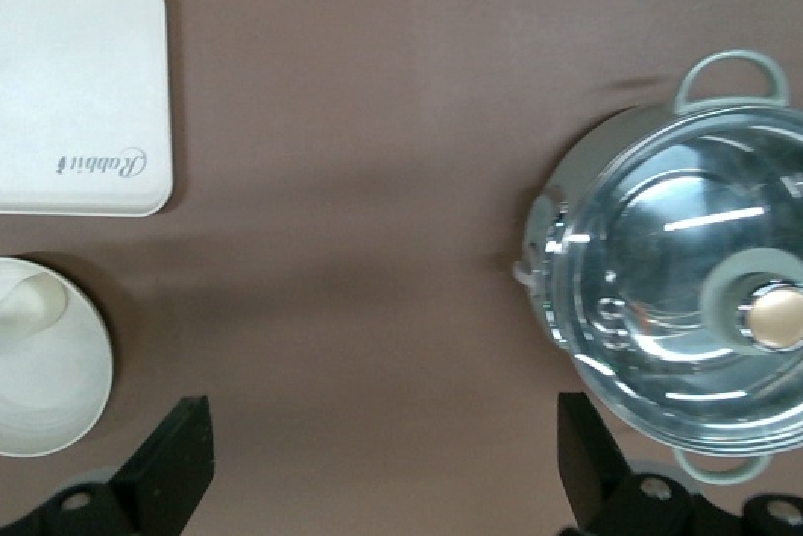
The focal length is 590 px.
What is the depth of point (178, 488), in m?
0.128
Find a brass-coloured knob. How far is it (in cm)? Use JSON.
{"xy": [782, 312], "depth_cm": 33.7}
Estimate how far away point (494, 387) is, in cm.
55.3
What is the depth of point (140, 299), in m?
0.563
